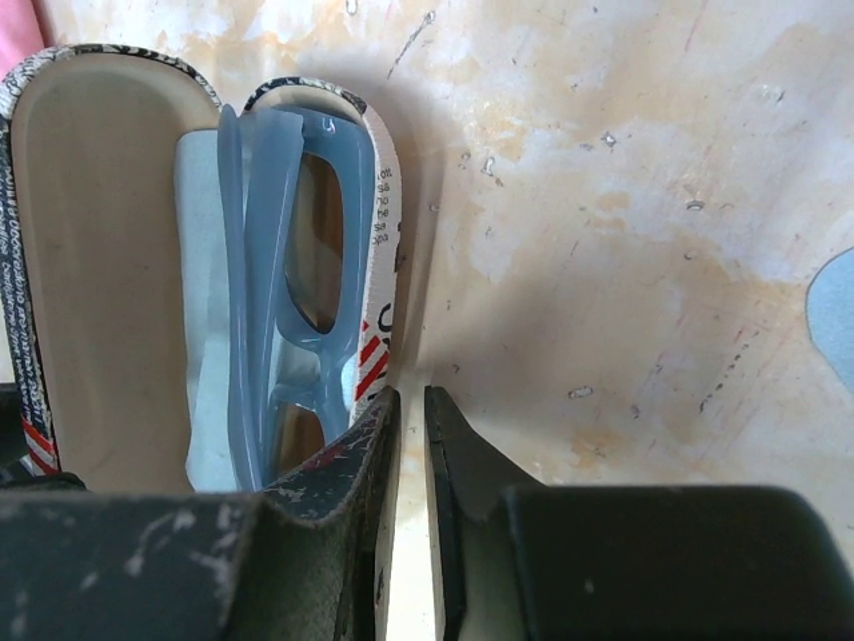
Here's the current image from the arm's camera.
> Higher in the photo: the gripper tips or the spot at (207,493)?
The gripper tips
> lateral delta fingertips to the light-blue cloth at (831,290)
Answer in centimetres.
7.7 centimetres right
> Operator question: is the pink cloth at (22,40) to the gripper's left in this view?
Yes
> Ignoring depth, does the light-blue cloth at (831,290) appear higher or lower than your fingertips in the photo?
Higher
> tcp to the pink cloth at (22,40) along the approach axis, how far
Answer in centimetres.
Approx. 14.5 centimetres
